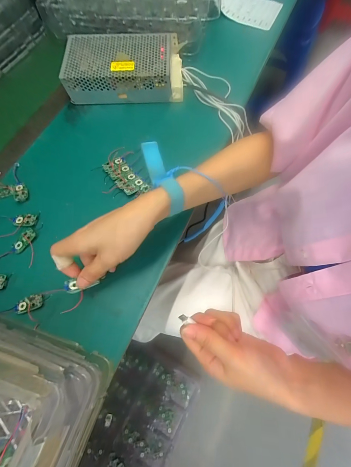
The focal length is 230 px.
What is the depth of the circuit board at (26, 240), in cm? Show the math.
Opposite edges: (13, 251), (34, 230)
Actual span ~ 4.2 cm
Span in the image = sqrt((34 - 13)**2 + (251 - 230)**2) = 30 px
Depth = focal length * actual span / span in the image = 230 * 4.2 / 30 = 32.2 cm
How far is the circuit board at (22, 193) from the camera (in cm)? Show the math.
Opposite edges: (21, 183), (21, 203)
Actual span ~ 3.0 cm
Span in the image = 203 - 183 = 20 px
Depth = focal length * actual span / span in the image = 230 * 3.0 / 20 = 34.5 cm
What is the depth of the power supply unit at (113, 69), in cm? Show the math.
Opposite edges: (59, 71), (181, 68)
Actual span ~ 22.1 cm
Span in the image = sqrt((181 - 59)**2 + (71 - 68)**2) = 122 px
Depth = focal length * actual span / span in the image = 230 * 22.1 / 122 = 41.7 cm
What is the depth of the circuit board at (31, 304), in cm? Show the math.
Opposite edges: (15, 309), (44, 298)
Actual span ~ 4.0 cm
Span in the image = sqrt((44 - 15)**2 + (309 - 298)**2) = 31 px
Depth = focal length * actual span / span in the image = 230 * 4.0 / 31 = 29.7 cm
